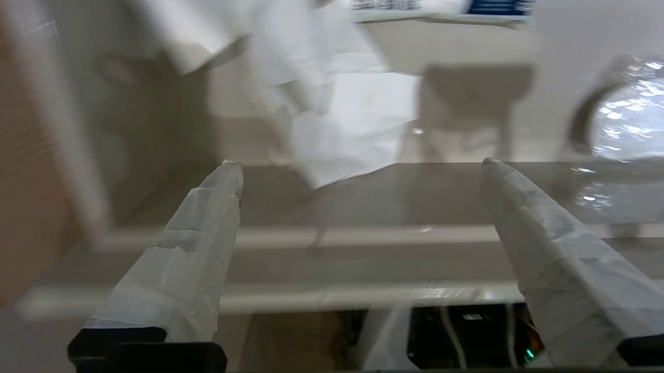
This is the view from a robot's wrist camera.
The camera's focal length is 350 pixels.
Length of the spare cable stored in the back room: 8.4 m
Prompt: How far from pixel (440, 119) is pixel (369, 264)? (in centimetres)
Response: 21.6 centimetres.

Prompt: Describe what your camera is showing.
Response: Two tape-wrapped gripper fingers point into a pale compartment holding a crumpled white sheet-like item, part of a white and blue package and a shiny, clear-looking item on the right.

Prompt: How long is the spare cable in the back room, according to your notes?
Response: 8.4 m

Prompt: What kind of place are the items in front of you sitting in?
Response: They're in a pale, open compartment that looks like a shelf or box.

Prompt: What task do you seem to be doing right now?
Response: I seem to be reaching my open gripper toward the things in a pale, open compartment.

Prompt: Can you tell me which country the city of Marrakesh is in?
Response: Morocco

